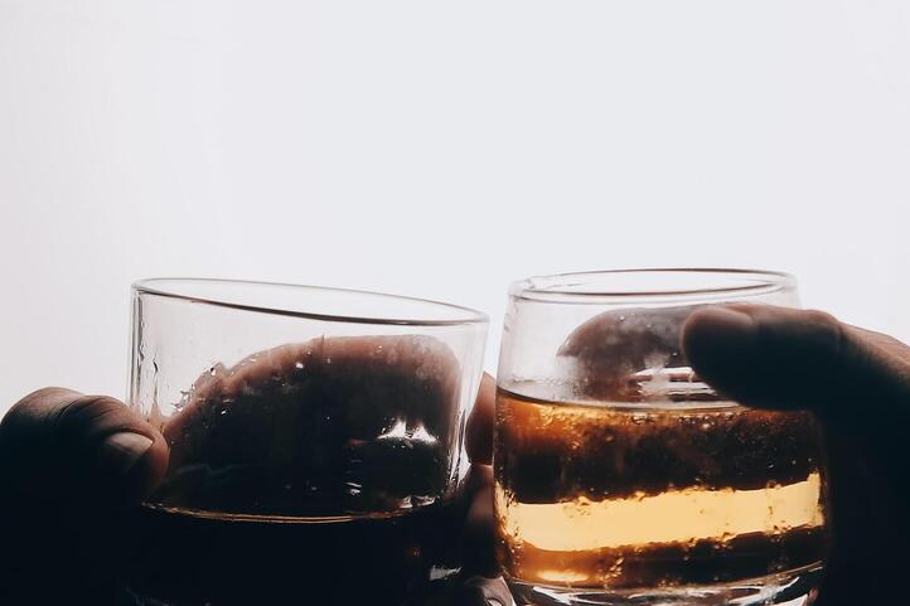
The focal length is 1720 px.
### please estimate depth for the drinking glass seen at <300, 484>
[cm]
39 cm.

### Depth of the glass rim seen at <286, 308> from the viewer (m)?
0.44 m.

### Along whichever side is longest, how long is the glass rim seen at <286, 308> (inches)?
4 in.

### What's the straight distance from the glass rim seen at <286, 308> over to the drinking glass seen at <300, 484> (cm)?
7 cm.

